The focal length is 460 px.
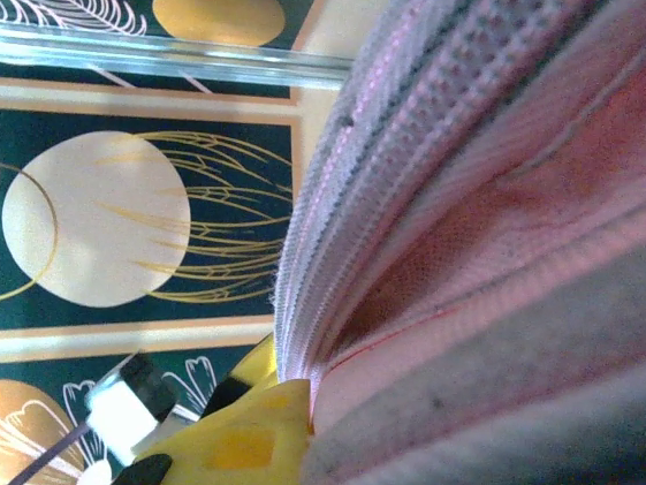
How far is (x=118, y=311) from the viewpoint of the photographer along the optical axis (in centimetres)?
64.4

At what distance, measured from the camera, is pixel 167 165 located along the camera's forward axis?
2.238 ft

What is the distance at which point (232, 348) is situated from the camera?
0.69 m

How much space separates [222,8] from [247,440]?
645 mm

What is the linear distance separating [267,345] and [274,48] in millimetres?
541

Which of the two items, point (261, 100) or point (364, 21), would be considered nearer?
point (364, 21)

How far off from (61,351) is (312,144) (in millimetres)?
485

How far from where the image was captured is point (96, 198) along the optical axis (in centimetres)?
64.8

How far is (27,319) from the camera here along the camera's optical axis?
23.93 inches

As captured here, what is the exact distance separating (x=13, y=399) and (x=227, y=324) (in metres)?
0.30

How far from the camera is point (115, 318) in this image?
25.30 inches

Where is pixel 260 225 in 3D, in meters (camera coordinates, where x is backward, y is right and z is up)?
(-0.718, -0.098, 0.027)

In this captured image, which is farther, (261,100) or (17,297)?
(261,100)

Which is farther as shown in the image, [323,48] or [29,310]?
[323,48]

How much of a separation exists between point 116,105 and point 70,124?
0.07m

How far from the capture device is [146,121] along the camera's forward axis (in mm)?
677

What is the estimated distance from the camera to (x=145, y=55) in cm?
66.8

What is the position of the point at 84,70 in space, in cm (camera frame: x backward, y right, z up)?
(-65.4, -35.1, 25.2)

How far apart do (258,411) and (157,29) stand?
2.272 ft

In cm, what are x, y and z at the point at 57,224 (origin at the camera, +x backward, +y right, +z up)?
(-62.9, -37.5, 2.6)

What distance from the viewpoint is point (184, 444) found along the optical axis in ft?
0.22
